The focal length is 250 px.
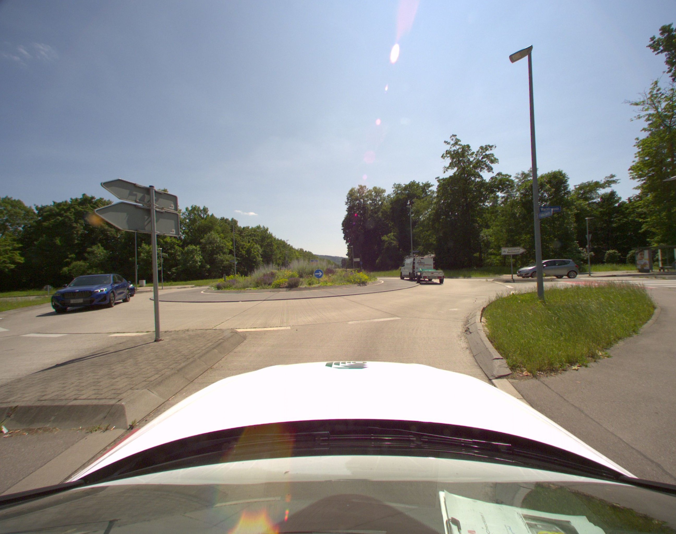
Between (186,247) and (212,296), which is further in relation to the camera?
(186,247)

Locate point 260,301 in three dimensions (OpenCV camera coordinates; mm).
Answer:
(-3652, 1574, 11190)

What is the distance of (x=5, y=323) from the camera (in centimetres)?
922

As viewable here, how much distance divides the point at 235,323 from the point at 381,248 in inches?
2010

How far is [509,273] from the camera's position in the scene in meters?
29.2

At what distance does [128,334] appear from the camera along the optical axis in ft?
21.1

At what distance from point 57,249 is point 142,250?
46.4 feet

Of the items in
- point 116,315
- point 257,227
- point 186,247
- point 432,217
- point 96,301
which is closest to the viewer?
point 116,315

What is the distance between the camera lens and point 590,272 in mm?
26265

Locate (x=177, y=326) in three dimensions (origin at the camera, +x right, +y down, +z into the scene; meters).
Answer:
(-4.53, 1.66, 6.94)

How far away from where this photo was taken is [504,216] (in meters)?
36.7

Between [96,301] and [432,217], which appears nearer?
[96,301]

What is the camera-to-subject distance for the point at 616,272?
24757 millimetres

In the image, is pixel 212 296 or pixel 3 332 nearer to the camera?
pixel 3 332

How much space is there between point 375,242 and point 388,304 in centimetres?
5857

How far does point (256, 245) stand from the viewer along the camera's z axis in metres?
65.2

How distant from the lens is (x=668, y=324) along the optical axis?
5377 mm

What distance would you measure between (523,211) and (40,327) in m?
41.4

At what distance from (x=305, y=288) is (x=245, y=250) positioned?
51999mm

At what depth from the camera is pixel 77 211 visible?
146ft

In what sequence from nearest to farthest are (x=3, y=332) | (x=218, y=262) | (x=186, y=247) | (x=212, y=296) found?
(x=3, y=332), (x=212, y=296), (x=186, y=247), (x=218, y=262)

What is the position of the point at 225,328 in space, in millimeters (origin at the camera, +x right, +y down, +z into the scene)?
(-3021, 1599, 6522)

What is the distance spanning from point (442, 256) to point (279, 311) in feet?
120
